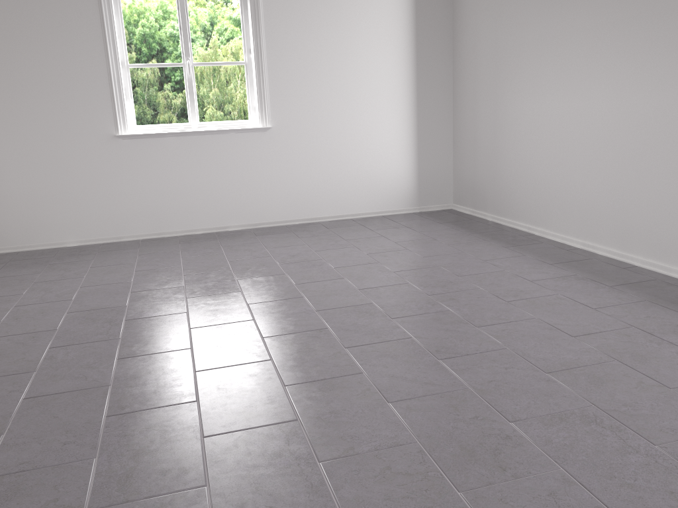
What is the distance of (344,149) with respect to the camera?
5.21 meters

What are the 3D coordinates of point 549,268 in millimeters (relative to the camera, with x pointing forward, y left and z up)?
(3439, -1231, -87)

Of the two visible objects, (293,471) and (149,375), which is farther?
(149,375)

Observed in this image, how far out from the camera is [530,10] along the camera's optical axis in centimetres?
414

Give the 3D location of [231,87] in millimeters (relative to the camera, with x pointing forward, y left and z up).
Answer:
(5033, 922, 1427)

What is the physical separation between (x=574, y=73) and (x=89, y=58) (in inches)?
138

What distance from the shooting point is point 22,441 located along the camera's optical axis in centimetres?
183

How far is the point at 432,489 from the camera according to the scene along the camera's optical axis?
4.93 ft

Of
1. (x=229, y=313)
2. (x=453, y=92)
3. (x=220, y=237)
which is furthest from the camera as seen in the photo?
(x=453, y=92)

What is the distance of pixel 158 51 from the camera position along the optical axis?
15.8 feet

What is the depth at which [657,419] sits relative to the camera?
70.0 inches

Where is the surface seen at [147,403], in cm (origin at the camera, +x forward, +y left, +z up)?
(203, 66, -52)

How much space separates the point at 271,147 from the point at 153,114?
101 cm

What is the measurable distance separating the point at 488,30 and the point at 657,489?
13.2 ft

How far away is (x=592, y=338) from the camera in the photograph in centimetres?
240

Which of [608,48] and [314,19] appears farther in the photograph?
[314,19]

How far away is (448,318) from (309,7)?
10.7ft

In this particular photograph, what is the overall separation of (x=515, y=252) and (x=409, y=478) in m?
2.58

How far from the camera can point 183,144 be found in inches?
190

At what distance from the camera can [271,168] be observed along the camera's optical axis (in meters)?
5.06

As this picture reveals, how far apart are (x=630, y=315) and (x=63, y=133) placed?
4.13m

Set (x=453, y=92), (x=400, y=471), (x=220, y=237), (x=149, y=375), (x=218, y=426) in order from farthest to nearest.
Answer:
1. (x=453, y=92)
2. (x=220, y=237)
3. (x=149, y=375)
4. (x=218, y=426)
5. (x=400, y=471)

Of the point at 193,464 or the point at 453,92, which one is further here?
the point at 453,92
